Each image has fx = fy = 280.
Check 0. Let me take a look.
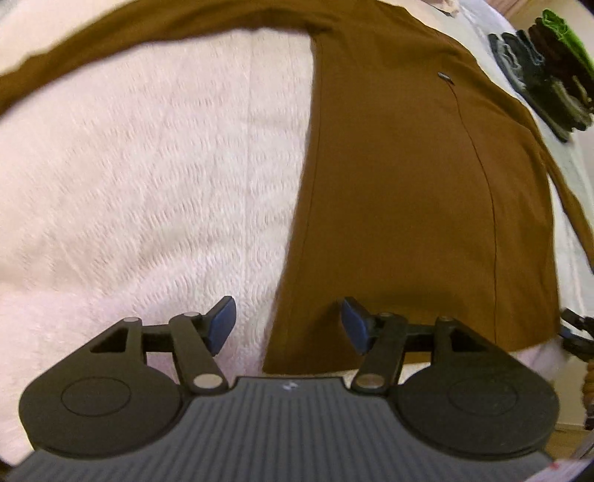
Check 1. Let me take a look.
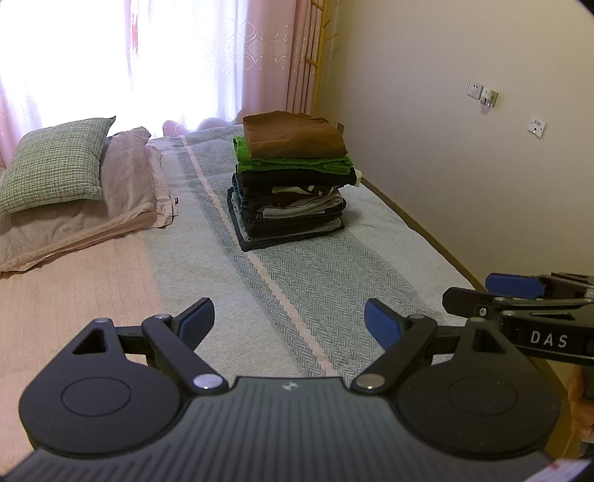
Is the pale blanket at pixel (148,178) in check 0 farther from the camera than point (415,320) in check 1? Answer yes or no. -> Yes.
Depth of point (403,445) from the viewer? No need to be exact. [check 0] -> Roughly 0.04 m.
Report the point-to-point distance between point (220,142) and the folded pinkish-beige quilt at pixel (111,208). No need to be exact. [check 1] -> Roughly 0.64 m.
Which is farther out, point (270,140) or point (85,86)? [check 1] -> Point (85,86).
